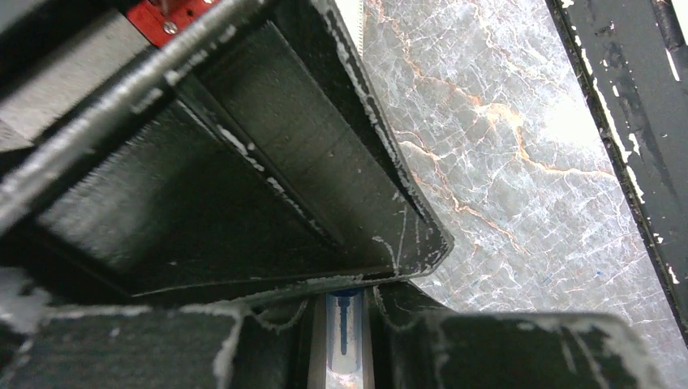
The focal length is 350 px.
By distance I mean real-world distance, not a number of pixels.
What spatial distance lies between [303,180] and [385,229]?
0.086ft

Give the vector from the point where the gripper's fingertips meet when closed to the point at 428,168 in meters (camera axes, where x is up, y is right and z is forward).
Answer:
(0.041, 0.068, 0.145)

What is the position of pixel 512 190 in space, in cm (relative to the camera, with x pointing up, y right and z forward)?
(0.4, 12.8, 27.6)

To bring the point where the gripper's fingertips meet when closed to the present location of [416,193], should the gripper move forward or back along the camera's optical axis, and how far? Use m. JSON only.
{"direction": "back", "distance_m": 0.063}

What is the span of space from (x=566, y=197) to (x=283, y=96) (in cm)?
26.7

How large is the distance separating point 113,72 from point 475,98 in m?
0.24

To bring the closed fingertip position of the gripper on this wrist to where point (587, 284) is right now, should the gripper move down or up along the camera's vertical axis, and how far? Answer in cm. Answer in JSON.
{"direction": "down", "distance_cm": 5.3}

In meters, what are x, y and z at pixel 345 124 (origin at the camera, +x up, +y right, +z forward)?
(0.014, -0.001, 0.070)

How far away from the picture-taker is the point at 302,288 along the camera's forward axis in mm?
82

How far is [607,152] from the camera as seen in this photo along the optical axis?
9.54 inches

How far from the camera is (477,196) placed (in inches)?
11.31

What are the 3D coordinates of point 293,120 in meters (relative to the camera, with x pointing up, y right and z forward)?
(0.014, -0.010, 0.065)

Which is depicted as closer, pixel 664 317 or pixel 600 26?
pixel 600 26

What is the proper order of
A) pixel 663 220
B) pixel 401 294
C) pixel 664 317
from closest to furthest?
1. pixel 401 294
2. pixel 663 220
3. pixel 664 317

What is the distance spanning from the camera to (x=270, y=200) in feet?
0.23

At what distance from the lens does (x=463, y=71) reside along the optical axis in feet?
0.84

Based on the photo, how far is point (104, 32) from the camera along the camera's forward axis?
0.06 metres

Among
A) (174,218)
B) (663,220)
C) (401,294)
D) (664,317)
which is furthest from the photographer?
(664,317)

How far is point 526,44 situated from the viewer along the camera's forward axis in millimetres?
236

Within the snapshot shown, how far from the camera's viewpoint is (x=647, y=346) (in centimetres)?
28.1

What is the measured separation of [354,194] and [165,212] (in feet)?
0.12

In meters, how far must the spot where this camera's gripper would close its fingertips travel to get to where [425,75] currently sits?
0.17

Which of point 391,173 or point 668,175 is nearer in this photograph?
point 391,173

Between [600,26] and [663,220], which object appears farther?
[663,220]

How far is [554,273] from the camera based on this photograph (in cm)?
28.7
